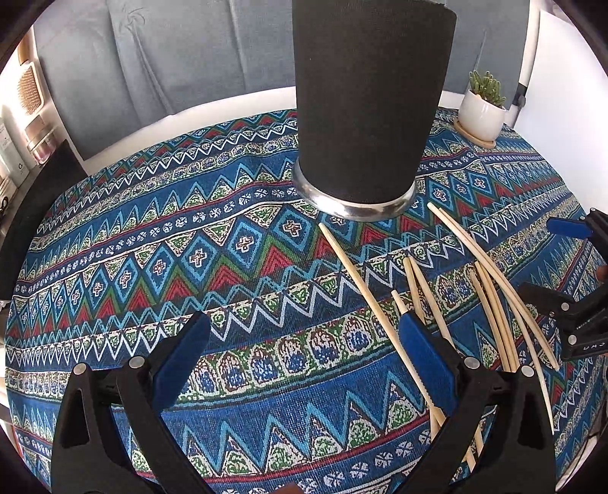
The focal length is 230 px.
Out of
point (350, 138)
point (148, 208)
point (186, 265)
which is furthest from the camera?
point (148, 208)

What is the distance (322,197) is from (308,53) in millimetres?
110

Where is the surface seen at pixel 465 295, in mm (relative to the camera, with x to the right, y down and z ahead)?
(116, 34, 136)

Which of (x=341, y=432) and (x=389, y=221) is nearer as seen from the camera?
(x=341, y=432)

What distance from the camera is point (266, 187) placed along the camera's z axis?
193 millimetres

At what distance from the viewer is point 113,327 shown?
0.127 m

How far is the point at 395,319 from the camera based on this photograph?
0.132 metres

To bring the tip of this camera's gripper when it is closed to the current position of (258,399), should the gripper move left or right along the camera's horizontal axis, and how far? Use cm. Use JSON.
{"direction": "left", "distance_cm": 2.5}

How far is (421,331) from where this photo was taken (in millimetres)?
87

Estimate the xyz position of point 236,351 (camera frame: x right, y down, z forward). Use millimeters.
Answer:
(-39, 61, 124)

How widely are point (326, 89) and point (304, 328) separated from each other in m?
0.141

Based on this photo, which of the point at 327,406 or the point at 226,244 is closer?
the point at 327,406

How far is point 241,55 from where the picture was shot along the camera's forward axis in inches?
10.98

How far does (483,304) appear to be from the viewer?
0.131 m

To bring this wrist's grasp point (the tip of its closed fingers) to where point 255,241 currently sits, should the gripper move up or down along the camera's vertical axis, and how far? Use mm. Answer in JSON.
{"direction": "up", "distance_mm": 39}

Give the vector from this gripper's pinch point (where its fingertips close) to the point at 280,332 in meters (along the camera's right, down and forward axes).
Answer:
(-0.013, 0.015, 0.000)

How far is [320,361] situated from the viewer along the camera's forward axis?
0.120 m

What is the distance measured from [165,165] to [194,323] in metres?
0.229

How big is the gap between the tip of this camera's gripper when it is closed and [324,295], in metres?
0.019

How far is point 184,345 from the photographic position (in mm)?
81

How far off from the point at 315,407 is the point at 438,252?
0.450ft

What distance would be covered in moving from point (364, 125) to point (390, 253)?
0.088m

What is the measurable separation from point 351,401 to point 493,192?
25.5 centimetres

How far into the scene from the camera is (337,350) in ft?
0.405

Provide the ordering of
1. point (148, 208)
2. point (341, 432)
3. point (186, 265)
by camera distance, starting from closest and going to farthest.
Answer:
point (341, 432) → point (186, 265) → point (148, 208)

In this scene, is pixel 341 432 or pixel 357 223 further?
pixel 357 223

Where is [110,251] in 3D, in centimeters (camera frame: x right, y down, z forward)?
(-18.2, 0.4, 16.6)
